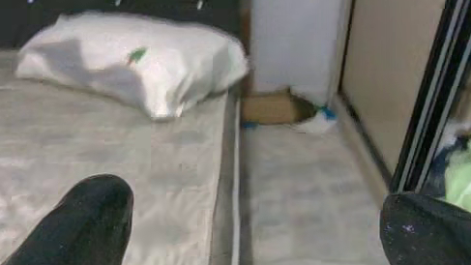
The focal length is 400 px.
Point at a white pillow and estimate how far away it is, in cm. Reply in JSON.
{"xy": [137, 64], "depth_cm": 93.9}
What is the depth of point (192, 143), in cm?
84.9
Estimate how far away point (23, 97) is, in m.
1.038
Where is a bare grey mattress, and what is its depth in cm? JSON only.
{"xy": [36, 198], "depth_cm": 68.0}
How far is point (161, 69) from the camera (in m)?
0.929
